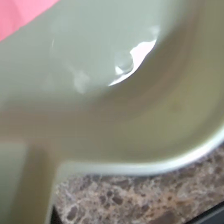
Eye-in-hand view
[request] How far does the camera sit from the surface at (194, 184)?
(1) 157 mm
(2) 51 mm
(3) 90 mm
(4) 29 mm
[reply] 1
[request] Which of the surface at (8, 47) and the surface at (222, 211) is the camera farther from?
(1) the surface at (222, 211)
(2) the surface at (8, 47)
[reply] 1
[request] What's the distance to the surface at (77, 58) from the camera position?
(1) 90 mm
(2) 177 mm
(3) 680 mm
(4) 347 mm
[reply] 1
[request] How far away from the viewer does the surface at (129, 192) sit?
(1) 152 mm
(2) 253 mm
[reply] 1
[request] how far away is the surface at (98, 19) from the camera in this shot
(1) 51 mm
(2) 87 mm
[reply] 2
[request] Find the distance between the surface at (162, 175) and the camera.
(1) 151 mm
(2) 311 mm
[reply] 1
[request] need distance the surface at (129, 192) to the surface at (222, 211)
(1) 91 mm
(2) 45 mm
[reply] 2
